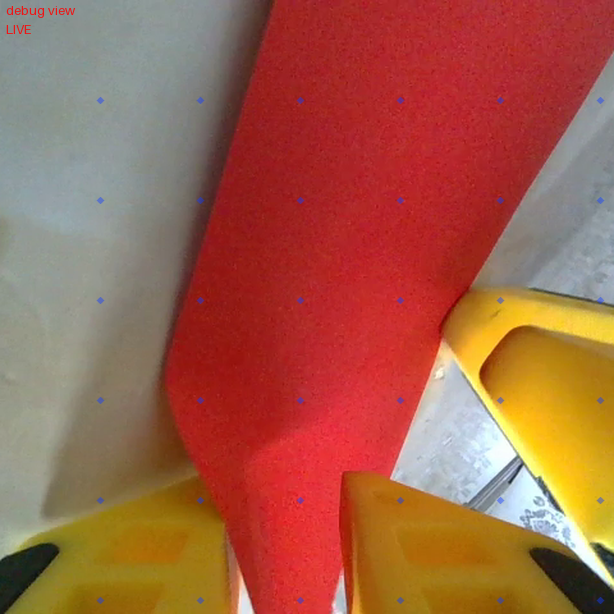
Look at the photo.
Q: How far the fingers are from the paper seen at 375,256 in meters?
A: Roughly 0.047 m
